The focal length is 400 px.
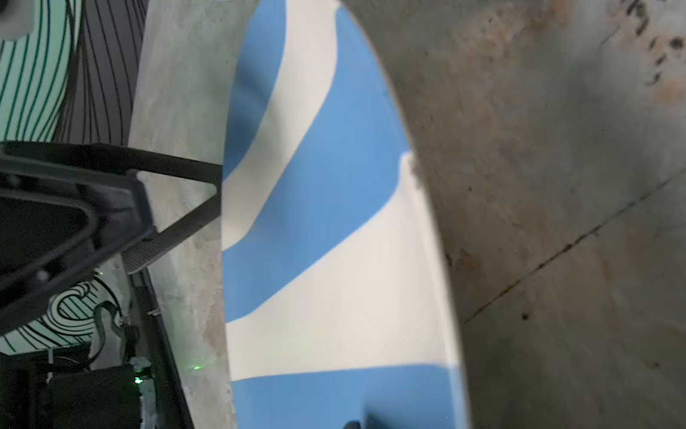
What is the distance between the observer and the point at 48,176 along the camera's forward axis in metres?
0.126

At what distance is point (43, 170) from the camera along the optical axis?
0.412 ft

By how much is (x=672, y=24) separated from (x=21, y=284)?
171 mm

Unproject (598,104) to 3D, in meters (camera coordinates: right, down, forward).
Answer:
(0.055, -0.022, 0.079)

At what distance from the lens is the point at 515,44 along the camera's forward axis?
0.096 metres

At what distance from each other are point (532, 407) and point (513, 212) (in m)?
0.044

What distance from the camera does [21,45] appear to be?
46.0 centimetres

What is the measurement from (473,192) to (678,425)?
0.207 feet

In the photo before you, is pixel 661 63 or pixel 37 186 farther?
pixel 37 186

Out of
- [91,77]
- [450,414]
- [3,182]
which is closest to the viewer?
[450,414]

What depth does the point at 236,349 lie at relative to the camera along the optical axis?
0.691ft

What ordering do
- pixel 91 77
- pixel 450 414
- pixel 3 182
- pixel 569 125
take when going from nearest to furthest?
pixel 450 414 → pixel 569 125 → pixel 3 182 → pixel 91 77

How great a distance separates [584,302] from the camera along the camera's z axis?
0.080 meters

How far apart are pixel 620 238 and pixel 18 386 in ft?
1.155

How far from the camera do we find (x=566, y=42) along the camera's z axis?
8.5cm

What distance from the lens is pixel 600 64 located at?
3.11 inches

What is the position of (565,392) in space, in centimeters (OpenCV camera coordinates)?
(5.0, 3.7, 8.3)

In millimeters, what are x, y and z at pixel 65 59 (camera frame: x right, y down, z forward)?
(-289, -154, 479)

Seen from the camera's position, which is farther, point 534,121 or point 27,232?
point 27,232

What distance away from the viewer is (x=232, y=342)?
0.215 m

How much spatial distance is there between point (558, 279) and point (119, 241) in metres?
0.122

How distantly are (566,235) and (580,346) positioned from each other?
0.90 inches

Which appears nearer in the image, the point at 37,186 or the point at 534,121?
the point at 534,121
